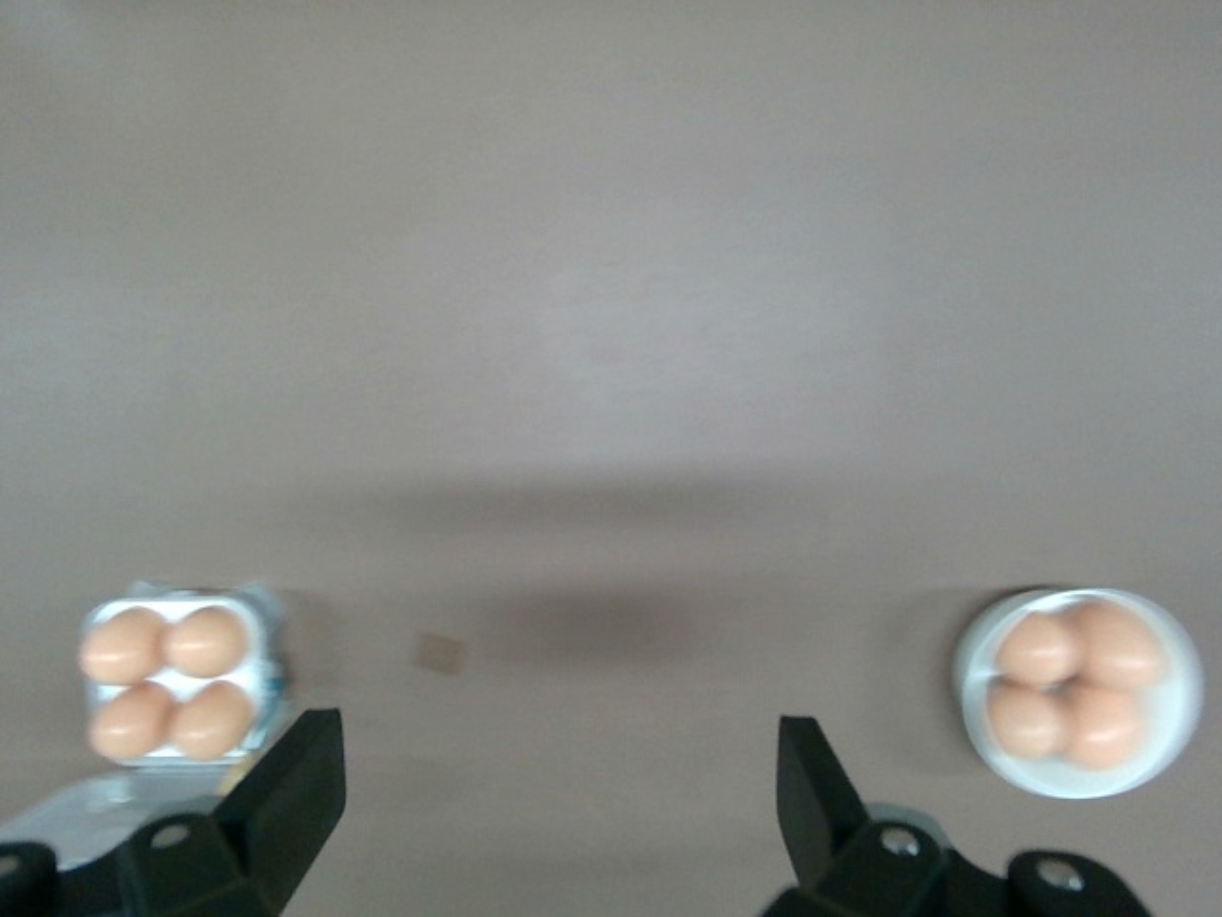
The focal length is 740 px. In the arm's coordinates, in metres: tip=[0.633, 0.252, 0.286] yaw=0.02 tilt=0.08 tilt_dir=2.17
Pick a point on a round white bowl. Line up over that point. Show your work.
Round white bowl: pixel (993, 648)
Going straight down, the gripper lands at: (614, 534)
Error right in the picture: about 0.213 m
Error up in the picture: about -0.061 m
Picture right, in the arm's axes = (cos(yaw), sin(yaw)) = (cos(0.02), sin(0.02)) = (1.000, 0.020)
Picture up, in the arm's axes = (-sin(yaw), cos(yaw)) = (-0.020, 1.000)
Move = error right * picture right + error up * picture up = 0.213 * (1.000, 0.020) + (-0.061) * (-0.020, 1.000) = (0.214, -0.057) m
Target = tip + move = (0.633, 0.252) + (0.214, -0.057) = (0.847, 0.195) m
Length of the move = sqrt(0.214^2 + (-0.057)^2) = 0.221 m
Lined up before the move (within 0.02 m)? 0.221 >= 0.02, so no
